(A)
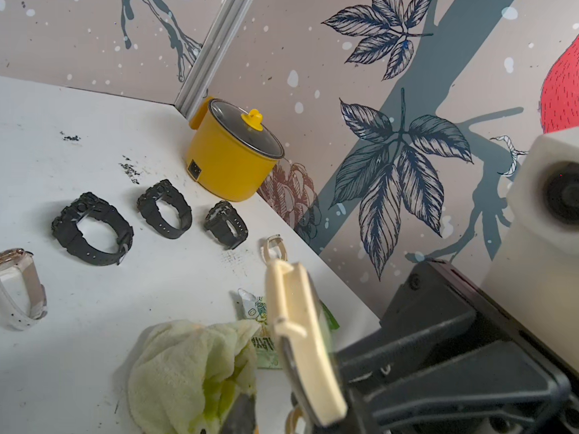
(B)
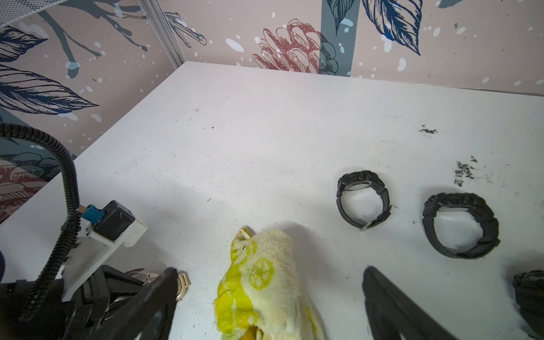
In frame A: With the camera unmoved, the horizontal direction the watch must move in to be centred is right.
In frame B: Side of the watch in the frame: right.
